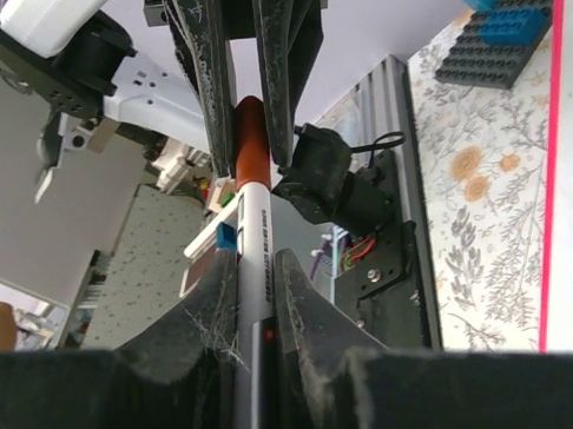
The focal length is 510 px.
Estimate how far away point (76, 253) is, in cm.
249.1
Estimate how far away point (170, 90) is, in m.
0.51
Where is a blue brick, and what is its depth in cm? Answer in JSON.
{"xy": [513, 25], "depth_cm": 52.9}
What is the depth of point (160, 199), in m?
2.79
